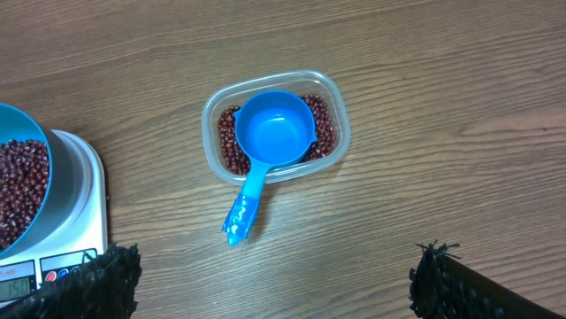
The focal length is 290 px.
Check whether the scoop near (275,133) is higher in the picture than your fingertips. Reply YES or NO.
YES.
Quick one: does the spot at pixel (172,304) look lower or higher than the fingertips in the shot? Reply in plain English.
The spot at pixel (172,304) is lower in the shot.
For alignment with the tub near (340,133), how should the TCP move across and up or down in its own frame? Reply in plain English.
The in-plane displacement from the gripper axis to the tub near (340,133) amounts to 6.5 cm right and 3.6 cm down.
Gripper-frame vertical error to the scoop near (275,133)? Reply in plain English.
For the arm to point straight at the scoop near (275,133), its up/down shift in the gripper's frame is 5.0 cm down.
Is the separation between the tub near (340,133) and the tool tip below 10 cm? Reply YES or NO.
NO
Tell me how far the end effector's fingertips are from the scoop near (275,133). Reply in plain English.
Measured at the fingertips, my distance to the scoop near (275,133) is 27.4 cm.
